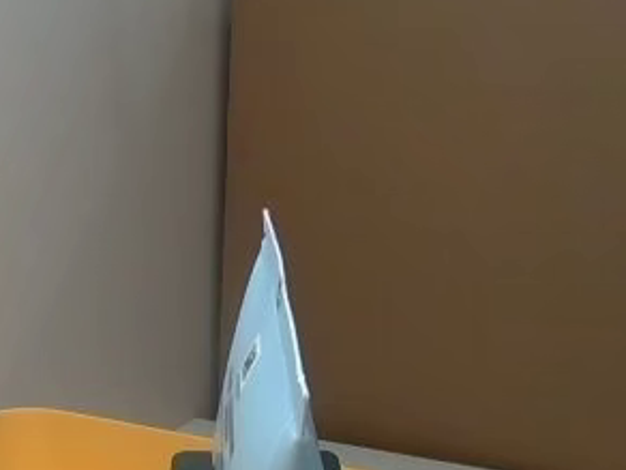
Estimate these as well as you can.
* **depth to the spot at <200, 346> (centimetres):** 97
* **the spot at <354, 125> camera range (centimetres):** 88
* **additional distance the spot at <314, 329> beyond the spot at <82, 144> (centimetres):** 22
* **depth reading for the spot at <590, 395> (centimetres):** 83
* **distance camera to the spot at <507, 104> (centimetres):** 83
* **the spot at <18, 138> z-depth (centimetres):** 63
